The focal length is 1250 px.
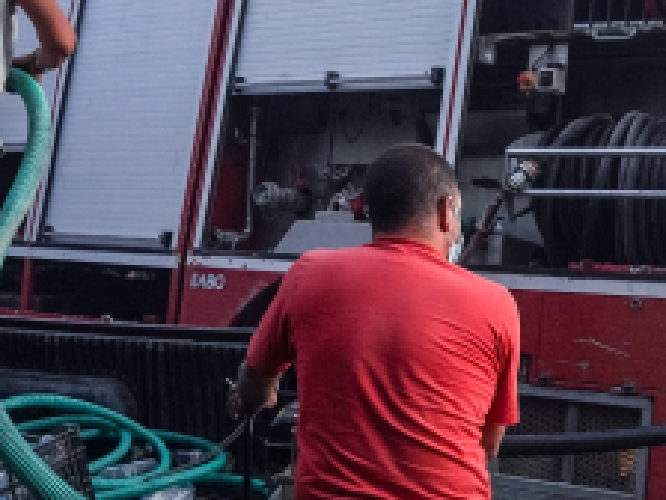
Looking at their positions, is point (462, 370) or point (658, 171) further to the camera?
point (658, 171)

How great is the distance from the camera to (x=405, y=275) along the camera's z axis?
7.40 ft

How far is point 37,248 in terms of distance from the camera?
7027mm

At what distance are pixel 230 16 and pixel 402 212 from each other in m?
4.16

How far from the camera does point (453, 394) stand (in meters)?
2.23

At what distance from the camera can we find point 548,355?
470 centimetres

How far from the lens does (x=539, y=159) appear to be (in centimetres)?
498

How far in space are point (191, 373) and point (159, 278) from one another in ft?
8.65

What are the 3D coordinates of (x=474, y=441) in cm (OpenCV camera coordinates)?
(26, 35, 227)

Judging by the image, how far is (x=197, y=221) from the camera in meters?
6.23

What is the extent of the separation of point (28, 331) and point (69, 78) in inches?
116

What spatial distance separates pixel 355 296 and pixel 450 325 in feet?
0.58

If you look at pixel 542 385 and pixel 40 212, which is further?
pixel 40 212

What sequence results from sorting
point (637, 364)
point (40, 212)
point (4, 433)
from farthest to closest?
point (40, 212)
point (637, 364)
point (4, 433)

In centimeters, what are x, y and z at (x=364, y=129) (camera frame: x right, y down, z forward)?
(16, -60, 627)

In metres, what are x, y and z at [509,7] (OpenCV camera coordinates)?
(0.79, -1.09, 5.50)

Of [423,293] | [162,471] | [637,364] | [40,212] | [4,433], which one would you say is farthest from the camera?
[40,212]

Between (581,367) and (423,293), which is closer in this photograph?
(423,293)

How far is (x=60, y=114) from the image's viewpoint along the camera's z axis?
23.3ft

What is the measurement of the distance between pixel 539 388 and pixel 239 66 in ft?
7.94

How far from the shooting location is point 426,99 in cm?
589

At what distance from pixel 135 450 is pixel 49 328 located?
0.98 meters

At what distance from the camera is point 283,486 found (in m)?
2.90
